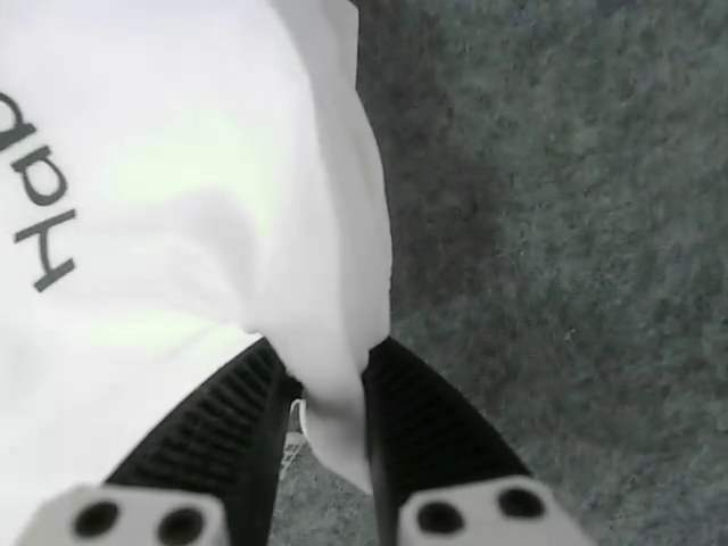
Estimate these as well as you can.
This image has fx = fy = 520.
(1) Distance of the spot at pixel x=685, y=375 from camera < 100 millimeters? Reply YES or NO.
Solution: NO
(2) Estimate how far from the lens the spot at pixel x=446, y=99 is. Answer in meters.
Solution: Approximately 0.131 meters
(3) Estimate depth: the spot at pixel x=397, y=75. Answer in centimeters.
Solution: Approximately 12.9 centimeters
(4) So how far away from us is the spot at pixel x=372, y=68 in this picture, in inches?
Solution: Approximately 5.1 inches
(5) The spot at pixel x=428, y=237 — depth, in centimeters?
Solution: Approximately 14.4 centimeters
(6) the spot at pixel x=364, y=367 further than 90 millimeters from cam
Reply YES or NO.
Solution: YES
